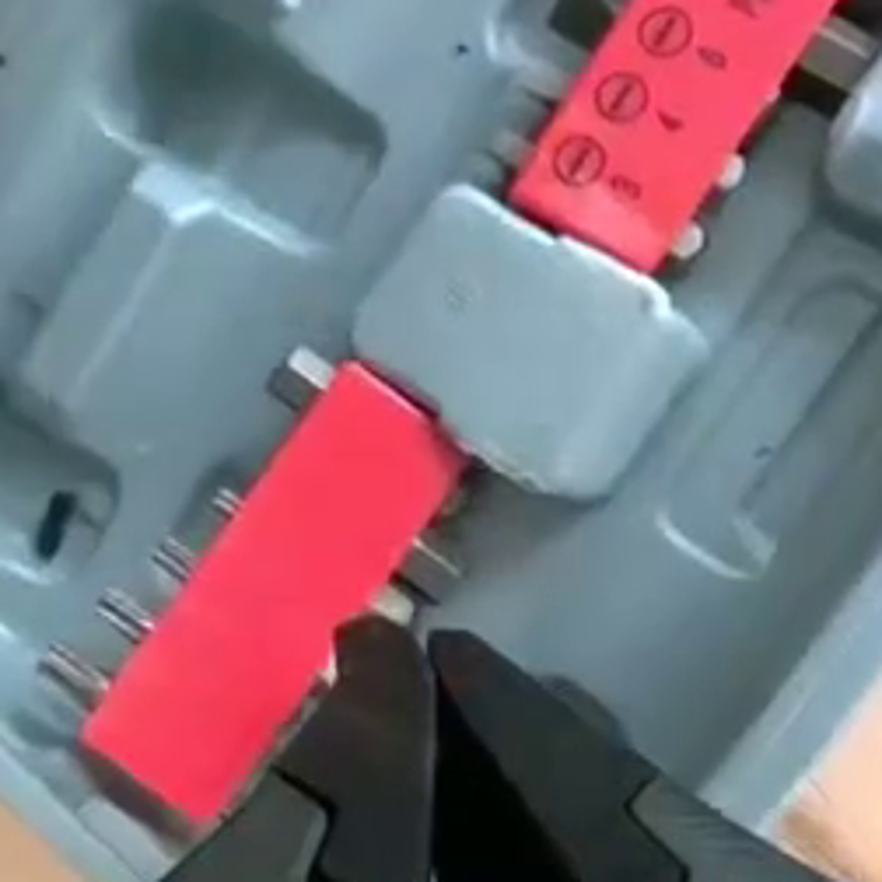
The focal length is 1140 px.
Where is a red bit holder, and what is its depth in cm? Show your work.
Location: (260, 600)
Edges: (140, 787), (409, 408)
Apparent size = sqrt((409 - 140)**2 + (787 - 408)**2) = 465 px
True size ~ 5.3 cm
Depth = focal length * true size / apparent size = 1140 * 5.3 / 465 = 13.0 cm
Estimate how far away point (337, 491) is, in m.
0.13
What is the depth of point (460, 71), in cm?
13.3
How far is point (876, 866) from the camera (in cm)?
12.1
